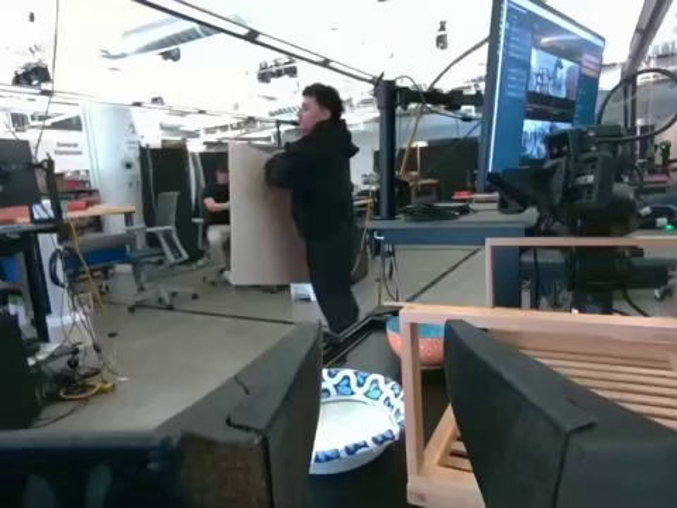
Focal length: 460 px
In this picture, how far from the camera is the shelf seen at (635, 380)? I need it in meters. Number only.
0.55
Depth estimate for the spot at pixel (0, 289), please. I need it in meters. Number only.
3.46
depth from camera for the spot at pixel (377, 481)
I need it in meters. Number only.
0.41
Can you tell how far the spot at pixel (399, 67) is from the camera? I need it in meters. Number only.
5.61
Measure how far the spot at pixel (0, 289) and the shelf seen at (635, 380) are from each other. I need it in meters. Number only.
4.14
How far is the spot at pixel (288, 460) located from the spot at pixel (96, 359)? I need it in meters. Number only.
3.45
